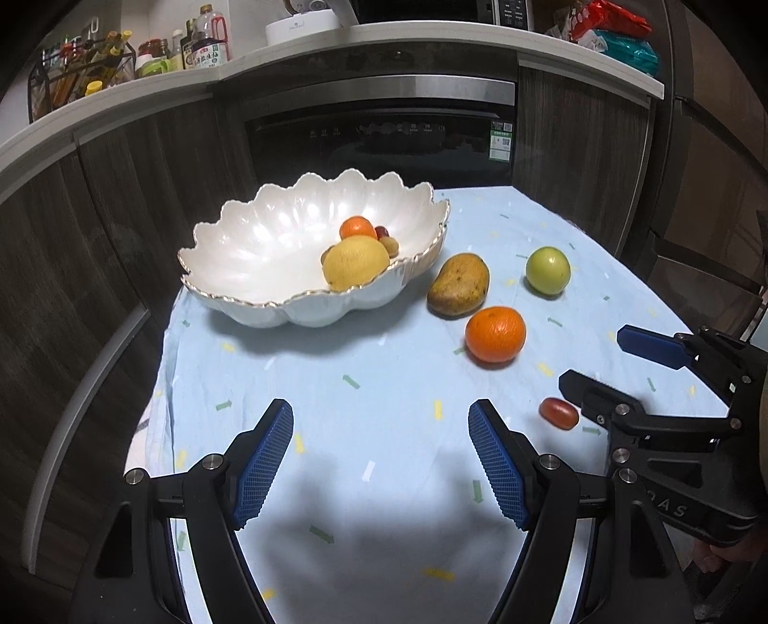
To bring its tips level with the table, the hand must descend 6.1 centimeters.
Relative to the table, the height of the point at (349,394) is 0.0 centimeters.
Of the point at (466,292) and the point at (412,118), the point at (466,292) is lower.
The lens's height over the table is 17.8 centimeters.
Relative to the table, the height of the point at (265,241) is 1.9 centimeters.
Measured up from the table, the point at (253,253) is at 1.6 centimeters.
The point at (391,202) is 3.8 centimeters above the table.
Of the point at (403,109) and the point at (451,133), the point at (403,109) is higher.
